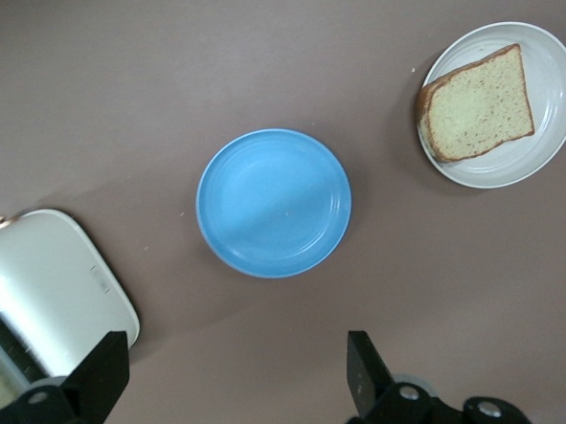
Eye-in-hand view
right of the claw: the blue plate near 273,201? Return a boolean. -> True
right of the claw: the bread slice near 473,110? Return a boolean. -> True
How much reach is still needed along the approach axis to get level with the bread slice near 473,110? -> 29.4 cm
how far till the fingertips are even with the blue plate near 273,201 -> 33.5 cm
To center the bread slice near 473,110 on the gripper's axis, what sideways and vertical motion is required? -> 26.4 cm to the right, 14.3 cm up
